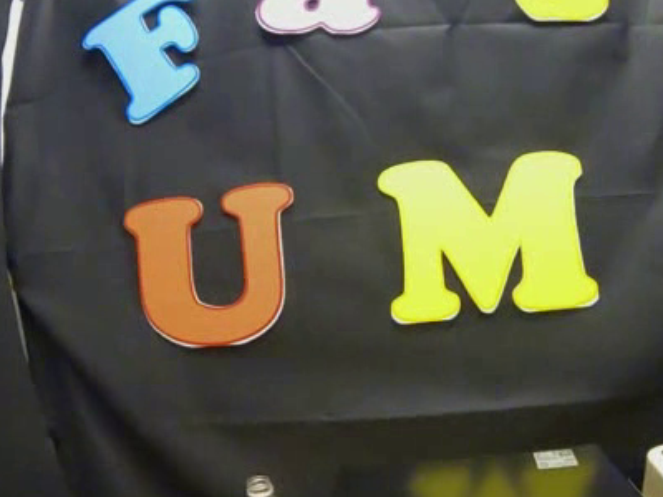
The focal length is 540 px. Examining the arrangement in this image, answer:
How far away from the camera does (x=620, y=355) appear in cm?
71.0

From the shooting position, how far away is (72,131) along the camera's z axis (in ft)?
3.046

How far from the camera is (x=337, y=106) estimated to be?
84.9 centimetres

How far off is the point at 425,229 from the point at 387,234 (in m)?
0.059

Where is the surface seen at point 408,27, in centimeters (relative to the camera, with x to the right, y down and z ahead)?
(12.2, -44.2, 84.3)

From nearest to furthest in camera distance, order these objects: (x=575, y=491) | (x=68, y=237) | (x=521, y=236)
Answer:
1. (x=575, y=491)
2. (x=521, y=236)
3. (x=68, y=237)

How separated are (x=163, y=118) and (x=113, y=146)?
11.3cm

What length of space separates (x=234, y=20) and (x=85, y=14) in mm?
370

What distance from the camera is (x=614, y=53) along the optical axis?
0.784 m

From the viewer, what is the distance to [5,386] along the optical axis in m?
0.788

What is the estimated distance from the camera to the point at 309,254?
83.0 cm

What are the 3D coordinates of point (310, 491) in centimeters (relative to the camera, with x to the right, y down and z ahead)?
(-4.1, 44.6, 77.9)

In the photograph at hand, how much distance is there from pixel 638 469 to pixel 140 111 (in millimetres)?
1121

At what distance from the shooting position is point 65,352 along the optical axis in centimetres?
87.5

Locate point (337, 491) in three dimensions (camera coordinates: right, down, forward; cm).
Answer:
(0.2, 29.2, 50.8)

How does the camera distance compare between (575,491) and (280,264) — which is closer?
(575,491)

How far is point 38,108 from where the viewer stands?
0.938 metres

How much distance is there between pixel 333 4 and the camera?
871mm

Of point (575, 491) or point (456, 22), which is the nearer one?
point (575, 491)

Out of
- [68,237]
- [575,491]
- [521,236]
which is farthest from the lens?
[68,237]

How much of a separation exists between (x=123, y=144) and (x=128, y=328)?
37.8 cm

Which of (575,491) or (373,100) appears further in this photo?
(373,100)

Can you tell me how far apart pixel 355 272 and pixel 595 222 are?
39.2 cm
